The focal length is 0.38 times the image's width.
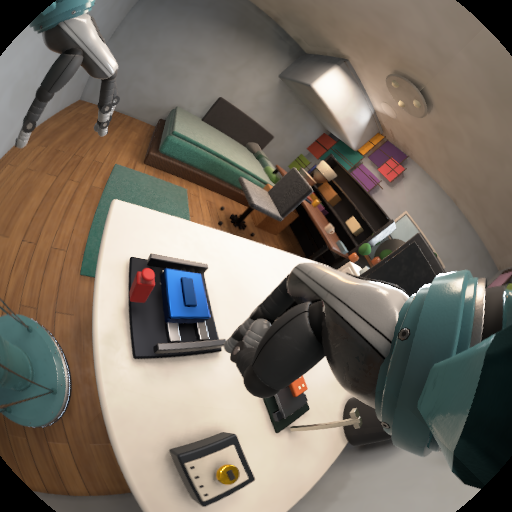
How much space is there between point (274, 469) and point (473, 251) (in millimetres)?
3363

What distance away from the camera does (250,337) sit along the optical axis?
0.412ft

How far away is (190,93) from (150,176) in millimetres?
1849

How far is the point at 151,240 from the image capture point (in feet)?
1.69

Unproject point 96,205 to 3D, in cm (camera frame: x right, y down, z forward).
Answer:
(-124.9, -39.6, 114.0)

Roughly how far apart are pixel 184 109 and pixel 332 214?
10.132 feet

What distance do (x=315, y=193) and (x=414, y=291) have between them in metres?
2.96

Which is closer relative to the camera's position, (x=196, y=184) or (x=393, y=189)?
(x=196, y=184)

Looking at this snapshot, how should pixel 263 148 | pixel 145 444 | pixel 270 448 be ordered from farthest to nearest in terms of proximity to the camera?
pixel 263 148 → pixel 270 448 → pixel 145 444

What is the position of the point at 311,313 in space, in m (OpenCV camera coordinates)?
(0.024, 0.025, 0.081)

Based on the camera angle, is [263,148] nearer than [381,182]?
No

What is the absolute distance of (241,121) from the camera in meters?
2.88

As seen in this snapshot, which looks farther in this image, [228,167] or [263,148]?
[263,148]

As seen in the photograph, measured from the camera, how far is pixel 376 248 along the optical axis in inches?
102.81

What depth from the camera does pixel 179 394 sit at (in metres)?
0.32

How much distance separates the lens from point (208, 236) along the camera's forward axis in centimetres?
71.0

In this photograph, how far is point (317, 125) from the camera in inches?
134.20

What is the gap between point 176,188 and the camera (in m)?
1.97

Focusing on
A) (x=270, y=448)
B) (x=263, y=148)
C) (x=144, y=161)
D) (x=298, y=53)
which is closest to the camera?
(x=270, y=448)

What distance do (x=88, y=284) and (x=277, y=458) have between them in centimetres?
123.5

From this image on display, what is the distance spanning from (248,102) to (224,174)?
1.70 metres

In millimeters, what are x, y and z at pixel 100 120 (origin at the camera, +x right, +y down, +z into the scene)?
(-192, -168, 145)

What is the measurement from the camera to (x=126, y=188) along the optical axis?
1.44 m
